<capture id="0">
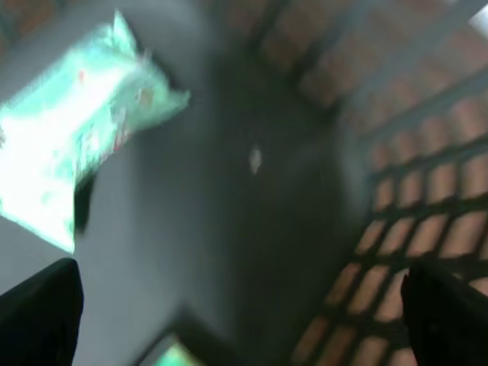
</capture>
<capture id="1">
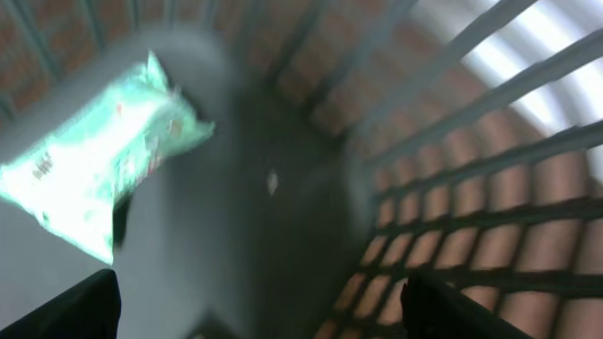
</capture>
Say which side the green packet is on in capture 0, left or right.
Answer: left
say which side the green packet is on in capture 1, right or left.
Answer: left
